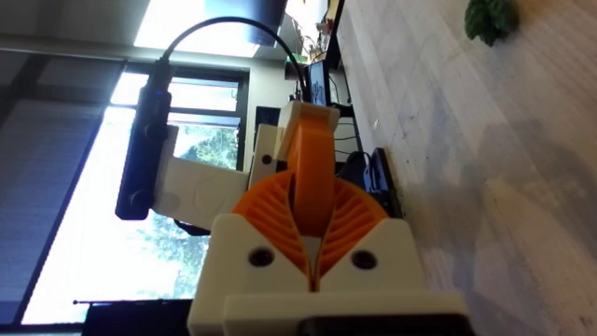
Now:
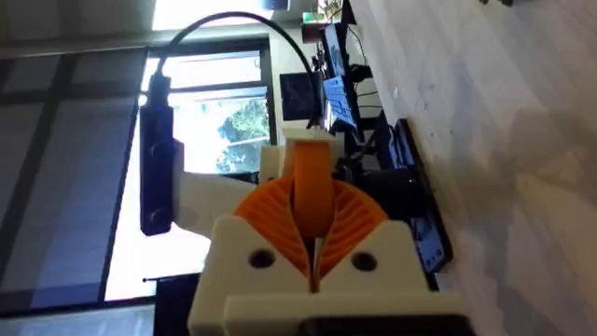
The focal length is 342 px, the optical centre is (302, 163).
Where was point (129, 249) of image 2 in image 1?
[63, 266]
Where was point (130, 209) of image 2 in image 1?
[73, 222]
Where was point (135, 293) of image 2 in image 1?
[58, 319]
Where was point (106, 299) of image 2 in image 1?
[24, 322]
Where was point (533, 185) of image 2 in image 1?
[501, 200]
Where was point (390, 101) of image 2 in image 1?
[369, 133]
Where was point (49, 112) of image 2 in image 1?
[4, 108]
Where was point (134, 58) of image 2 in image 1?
[109, 69]
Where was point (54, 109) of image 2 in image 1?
[10, 106]
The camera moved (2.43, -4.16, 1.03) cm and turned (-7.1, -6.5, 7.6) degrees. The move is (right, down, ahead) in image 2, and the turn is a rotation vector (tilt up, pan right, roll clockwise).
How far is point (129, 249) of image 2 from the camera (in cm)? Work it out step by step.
Match in image 1: (63, 266)
Lens distortion: small
With the camera's turn undone = (63, 266) rotated by (7.1, 6.5, -7.6) degrees = (134, 241)
Parallax in y = 241 - 249 = -8 px, too small to triangulate
Estimated depth: about 191.1 cm
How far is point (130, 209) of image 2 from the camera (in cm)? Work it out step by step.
Match in image 1: (73, 222)
Lens distortion: small
With the camera's turn undone = (73, 222) rotated by (7.1, 6.5, -7.6) degrees = (135, 202)
Parallax in y = 202 - 209 = -7 px, too small to triangulate
Estimated depth: about 200.0 cm
